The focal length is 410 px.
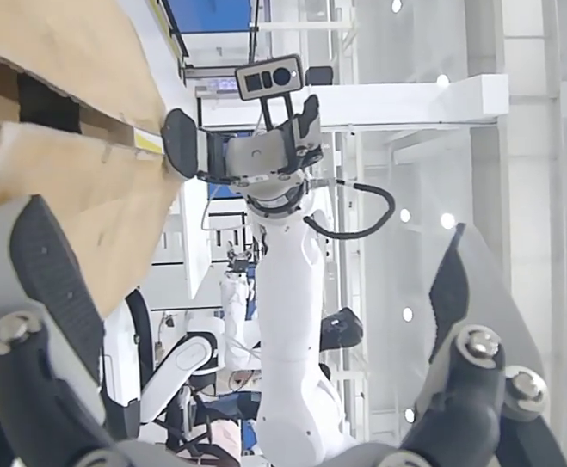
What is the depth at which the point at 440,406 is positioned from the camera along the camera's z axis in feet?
0.24

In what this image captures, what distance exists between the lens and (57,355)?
0.08 meters

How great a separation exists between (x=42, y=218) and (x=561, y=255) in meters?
5.72

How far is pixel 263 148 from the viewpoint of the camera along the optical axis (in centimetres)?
36.4

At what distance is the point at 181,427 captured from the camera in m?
2.62

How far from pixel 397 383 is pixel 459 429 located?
715.0 centimetres

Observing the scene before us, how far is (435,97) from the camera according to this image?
4790 millimetres

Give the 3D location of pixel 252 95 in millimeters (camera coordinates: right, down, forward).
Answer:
(-31, -141, 409)

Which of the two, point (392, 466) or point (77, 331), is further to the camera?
point (77, 331)

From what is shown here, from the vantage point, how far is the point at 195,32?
451.9cm

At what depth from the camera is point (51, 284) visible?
91mm

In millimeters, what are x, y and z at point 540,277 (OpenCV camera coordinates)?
(2938, 504, 4876)

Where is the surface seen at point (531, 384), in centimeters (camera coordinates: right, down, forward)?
(4.7, 2.8, 8.1)

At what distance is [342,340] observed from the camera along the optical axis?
2160 mm

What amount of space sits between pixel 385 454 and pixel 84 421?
0.163ft

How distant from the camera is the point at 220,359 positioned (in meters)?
2.05

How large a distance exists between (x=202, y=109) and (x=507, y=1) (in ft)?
13.53

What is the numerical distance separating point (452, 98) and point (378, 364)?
13.390ft

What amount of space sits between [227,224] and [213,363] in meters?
1.40

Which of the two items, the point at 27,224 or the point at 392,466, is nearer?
the point at 392,466
